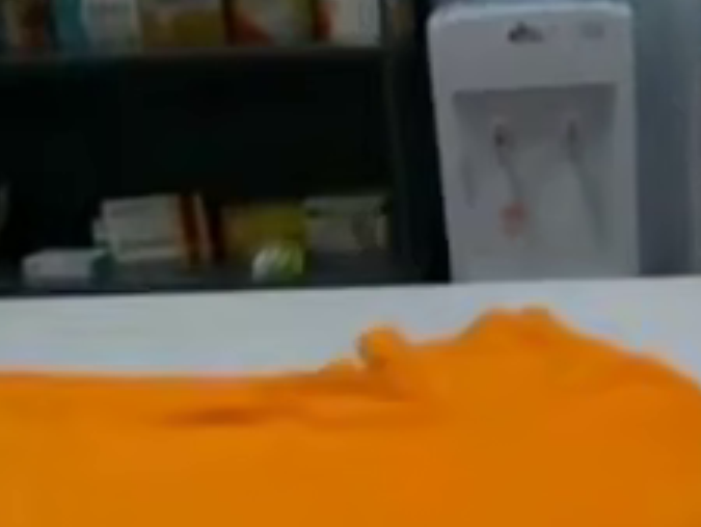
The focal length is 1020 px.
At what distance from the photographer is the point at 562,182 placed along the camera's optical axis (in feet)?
5.149

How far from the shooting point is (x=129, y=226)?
2.001 metres

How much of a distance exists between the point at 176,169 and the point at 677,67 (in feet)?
3.164

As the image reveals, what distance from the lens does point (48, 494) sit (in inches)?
20.25

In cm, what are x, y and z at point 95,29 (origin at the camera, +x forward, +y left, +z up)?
(193.3, 42.3, 39.6)

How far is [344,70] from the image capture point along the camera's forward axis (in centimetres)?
193.5

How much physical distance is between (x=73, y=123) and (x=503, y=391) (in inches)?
66.54

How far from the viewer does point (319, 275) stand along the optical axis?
1803 mm

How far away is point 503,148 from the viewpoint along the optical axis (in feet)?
5.130

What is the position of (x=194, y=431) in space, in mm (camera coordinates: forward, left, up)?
(554, 79, -89)

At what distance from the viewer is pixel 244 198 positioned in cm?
206.4

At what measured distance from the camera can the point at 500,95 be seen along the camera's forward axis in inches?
60.26

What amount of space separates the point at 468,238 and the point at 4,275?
2.876ft

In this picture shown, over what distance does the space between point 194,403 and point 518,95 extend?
106.1cm

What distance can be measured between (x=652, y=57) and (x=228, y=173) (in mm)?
826

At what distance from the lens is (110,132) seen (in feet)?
6.842

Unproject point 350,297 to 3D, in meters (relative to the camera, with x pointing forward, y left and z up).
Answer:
(0.719, -0.003, -0.024)

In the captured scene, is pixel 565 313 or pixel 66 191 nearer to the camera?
pixel 565 313

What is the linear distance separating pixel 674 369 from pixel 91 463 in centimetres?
30.2
